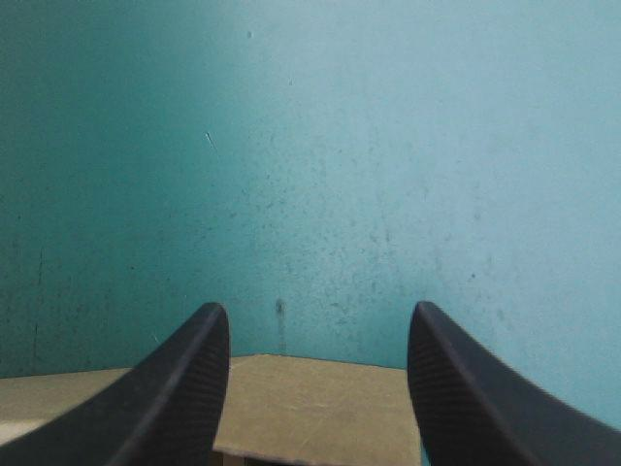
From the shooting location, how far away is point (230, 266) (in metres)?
0.353

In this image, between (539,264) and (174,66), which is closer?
(539,264)

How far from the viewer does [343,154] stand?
1.158 ft

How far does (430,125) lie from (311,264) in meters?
0.131

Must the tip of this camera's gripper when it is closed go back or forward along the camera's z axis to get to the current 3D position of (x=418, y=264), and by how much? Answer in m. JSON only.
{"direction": "forward", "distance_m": 0.205}

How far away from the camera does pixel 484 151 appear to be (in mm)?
333

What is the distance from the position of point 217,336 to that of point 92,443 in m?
0.045

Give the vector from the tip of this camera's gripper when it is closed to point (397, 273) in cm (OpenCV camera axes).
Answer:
(5.9, 1.1, 20.6)

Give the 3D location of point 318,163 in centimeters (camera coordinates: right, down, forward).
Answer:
(0.7, -3.5, 35.6)

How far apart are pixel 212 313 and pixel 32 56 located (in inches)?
16.40

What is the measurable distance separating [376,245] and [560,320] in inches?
4.83

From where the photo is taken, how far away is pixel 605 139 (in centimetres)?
32.0

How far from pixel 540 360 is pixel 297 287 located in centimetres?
16.2

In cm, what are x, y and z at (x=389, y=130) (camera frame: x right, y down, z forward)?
(5.8, -5.8, 35.0)

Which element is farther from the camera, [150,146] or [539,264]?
[150,146]

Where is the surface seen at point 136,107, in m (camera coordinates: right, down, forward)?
(-0.142, -0.085, 0.395)

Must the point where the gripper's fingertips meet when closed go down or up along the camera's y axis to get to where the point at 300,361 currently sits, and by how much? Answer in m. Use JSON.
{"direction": "down", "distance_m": 0.065}

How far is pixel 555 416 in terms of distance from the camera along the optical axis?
0.072 meters

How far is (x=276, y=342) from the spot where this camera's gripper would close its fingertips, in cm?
22.2

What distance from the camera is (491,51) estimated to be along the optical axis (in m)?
0.347

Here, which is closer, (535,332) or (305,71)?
(535,332)

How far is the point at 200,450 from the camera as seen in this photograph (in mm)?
98

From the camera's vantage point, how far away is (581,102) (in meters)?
0.328

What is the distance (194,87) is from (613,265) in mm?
325

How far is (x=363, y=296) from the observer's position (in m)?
0.330
